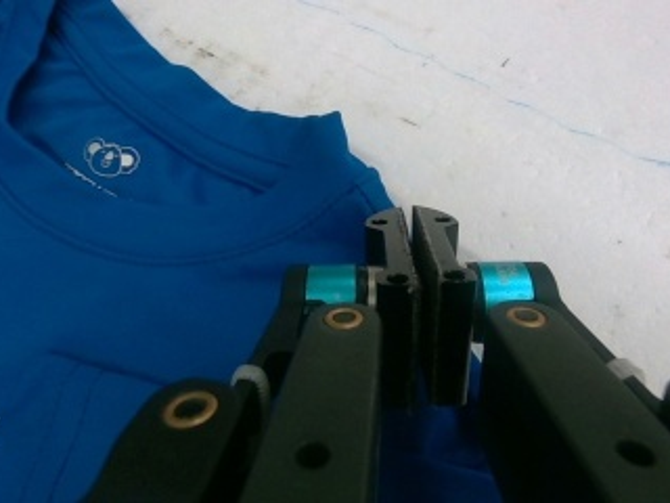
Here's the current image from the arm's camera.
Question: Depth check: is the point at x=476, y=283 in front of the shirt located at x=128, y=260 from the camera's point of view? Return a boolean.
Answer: True

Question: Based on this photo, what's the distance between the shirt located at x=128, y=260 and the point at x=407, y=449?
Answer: I get 83 mm.

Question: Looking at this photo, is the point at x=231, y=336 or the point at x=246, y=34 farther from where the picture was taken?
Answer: Looks like the point at x=246, y=34.

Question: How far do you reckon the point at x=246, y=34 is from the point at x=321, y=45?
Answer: About 28 mm.

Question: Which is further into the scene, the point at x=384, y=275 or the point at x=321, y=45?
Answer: The point at x=321, y=45 is the farther one.

